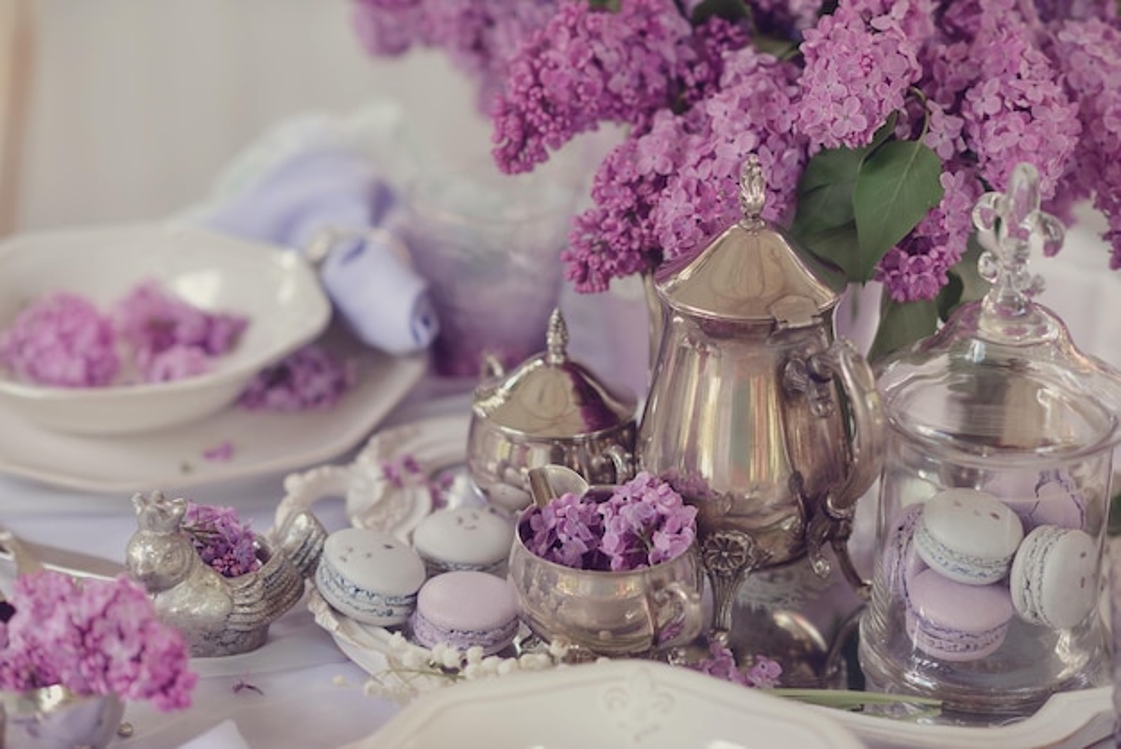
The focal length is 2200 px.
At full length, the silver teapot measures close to 0.237 metres.
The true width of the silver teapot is 0.114 metres.
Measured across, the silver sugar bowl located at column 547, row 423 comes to 0.090 metres.
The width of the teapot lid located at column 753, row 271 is 0.087 metres.
